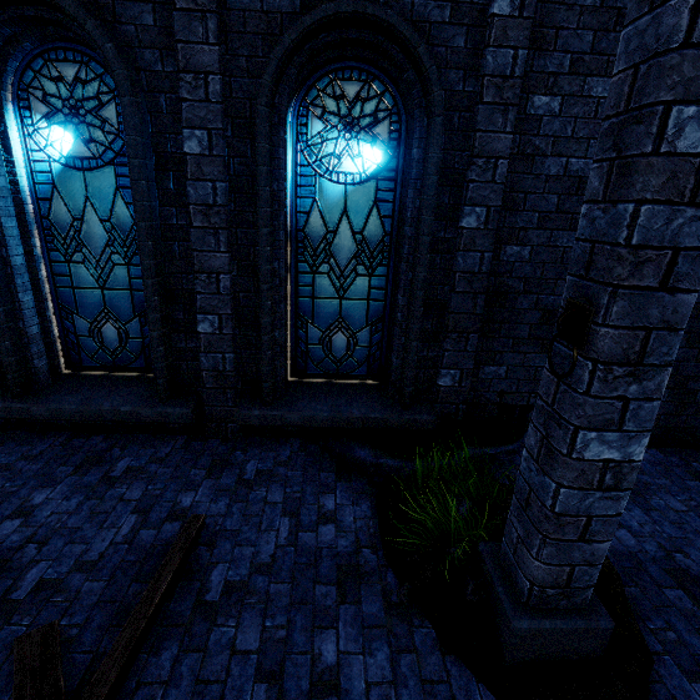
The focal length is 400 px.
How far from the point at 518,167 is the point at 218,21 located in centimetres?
333

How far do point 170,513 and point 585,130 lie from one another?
5.86 meters

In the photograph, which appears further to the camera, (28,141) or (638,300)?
(28,141)

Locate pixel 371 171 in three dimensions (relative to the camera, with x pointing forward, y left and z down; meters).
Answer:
(4.67, -0.24, -2.08)

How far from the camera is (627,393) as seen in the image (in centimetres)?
218

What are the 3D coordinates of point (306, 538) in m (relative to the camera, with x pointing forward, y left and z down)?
(3.80, 0.42, 1.80)

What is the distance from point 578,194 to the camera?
4.49 m

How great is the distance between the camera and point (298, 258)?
16.3 ft

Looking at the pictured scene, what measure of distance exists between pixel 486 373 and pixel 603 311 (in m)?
3.20

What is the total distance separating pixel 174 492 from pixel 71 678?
1.80 m

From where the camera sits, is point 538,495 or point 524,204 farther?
point 524,204

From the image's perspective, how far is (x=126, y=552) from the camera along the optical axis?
3.52 metres

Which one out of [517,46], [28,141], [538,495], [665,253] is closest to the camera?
[665,253]

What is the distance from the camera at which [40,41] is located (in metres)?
4.07

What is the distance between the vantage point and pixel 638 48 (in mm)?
1861

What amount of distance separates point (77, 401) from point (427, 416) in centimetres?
425

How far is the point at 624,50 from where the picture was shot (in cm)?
195

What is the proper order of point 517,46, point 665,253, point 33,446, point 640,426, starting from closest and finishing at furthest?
point 665,253
point 640,426
point 517,46
point 33,446

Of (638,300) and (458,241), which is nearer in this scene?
(638,300)

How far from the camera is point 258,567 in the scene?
3465 mm

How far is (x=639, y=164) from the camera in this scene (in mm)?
1849

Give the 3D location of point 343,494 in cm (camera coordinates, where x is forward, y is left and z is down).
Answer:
(440, 7, 160)

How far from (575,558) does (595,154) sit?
7.91 ft
